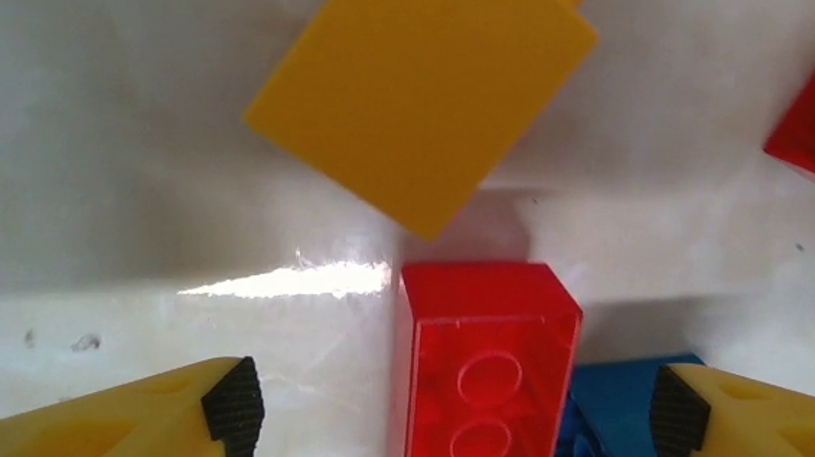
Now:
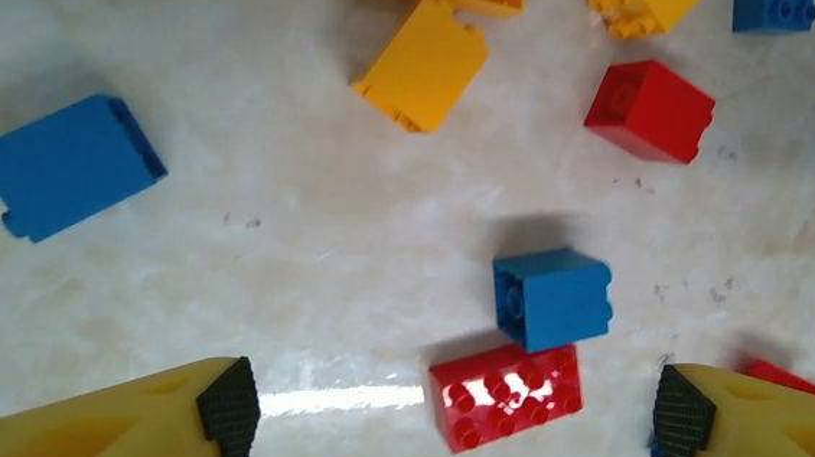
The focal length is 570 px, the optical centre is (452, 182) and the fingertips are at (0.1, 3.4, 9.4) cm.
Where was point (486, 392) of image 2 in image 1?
out of view
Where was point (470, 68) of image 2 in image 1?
[544, 83]
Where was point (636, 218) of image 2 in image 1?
out of view
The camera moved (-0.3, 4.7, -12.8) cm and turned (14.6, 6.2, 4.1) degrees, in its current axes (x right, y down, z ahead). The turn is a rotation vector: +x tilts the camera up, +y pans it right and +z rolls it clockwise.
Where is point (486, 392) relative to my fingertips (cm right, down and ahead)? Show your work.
In image 1: out of view, so can't triangulate
Depth ≈ 23.7 cm
Right of the camera = (x - centre x) · depth / focal length = (486 - 452) · 23.7 / 570 = 1.4 cm
Down from the camera = (y - centre y) · depth / focal length = (392 - 182) · 23.7 / 570 = 8.7 cm
From the fingertips = (right, down, depth) - fingertips = (1.4, 8.7, 23.7) - (0.1, 3.4, 9.4) = (1.3, 5.3, 14.3) cm
Between the fingers? no
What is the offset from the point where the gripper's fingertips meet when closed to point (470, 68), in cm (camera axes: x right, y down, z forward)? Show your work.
In image 1: (544, 83)
Lens distortion: small
With the camera's turn undone = (544, 83) rotated by (-14.6, -6.2, -4.1) degrees = (479, 226)
Shift in y = 226 - 68 = 158 px
Pixels from centre = 226 - 182 = 44 px
Depth = (focal length · move down - pixels from centre · move ahead) / shift = (570 · 4.7 - 44 · (-12.8)) / 158 = (2679 - (-563.2)) / 158 = 3242.2 / 158 = 20.5 cm
Right of the camera = (x - centre x) · depth / focal length = (470 - 452) · 20.5 / 570 = 0.6 cm
Down from the camera = (y - centre y) · depth / focal length = (68 - 182) · 20.5 / 570 = -4.1 cm
From the fingertips = (right, down, depth) - fingertips = (0.6, -4.1, 20.5) - (0.1, 3.4, 9.4) = (0.5, -7.5, 11.1) cm
Between the fingers? no
